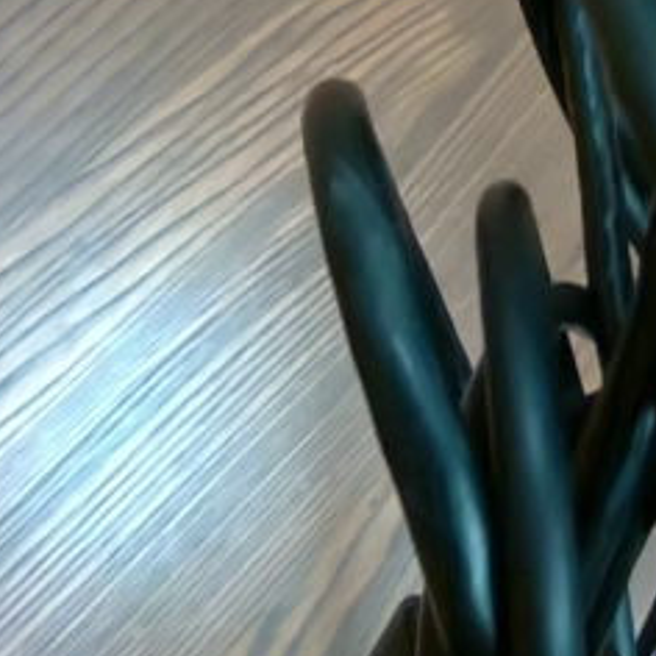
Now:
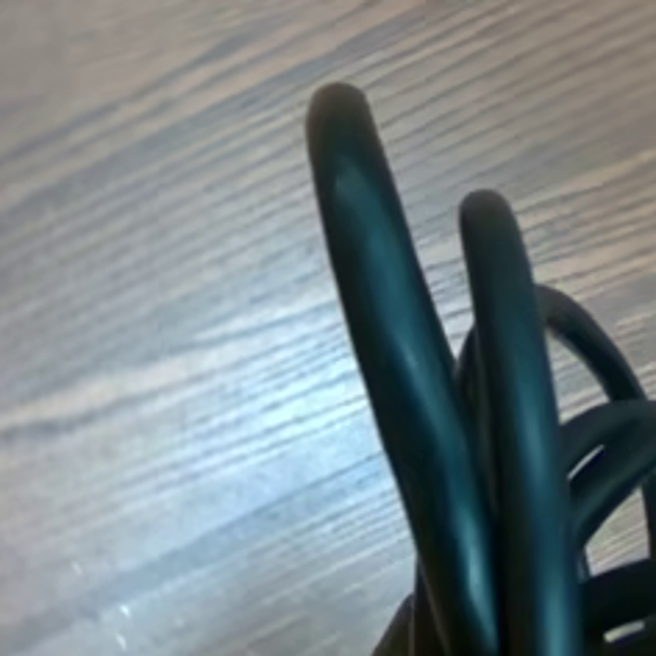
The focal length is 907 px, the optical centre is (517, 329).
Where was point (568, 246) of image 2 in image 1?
[194, 169]
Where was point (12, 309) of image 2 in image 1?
out of view
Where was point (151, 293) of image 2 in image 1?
out of view
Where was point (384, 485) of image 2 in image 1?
[72, 503]
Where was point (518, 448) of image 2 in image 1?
on the gripper
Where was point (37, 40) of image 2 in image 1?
out of view
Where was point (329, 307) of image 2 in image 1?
out of view
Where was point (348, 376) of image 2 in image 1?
out of view
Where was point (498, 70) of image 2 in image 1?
out of view
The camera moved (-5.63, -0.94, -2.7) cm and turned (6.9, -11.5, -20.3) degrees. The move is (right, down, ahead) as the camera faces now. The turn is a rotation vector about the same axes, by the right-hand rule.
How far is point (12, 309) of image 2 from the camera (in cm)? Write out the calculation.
Match in image 1: out of view, so can't triangulate
Estimated depth ≈ 34.2 cm
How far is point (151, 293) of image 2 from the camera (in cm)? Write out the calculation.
Match in image 1: out of view, so can't triangulate
Estimated depth ≈ 35.6 cm
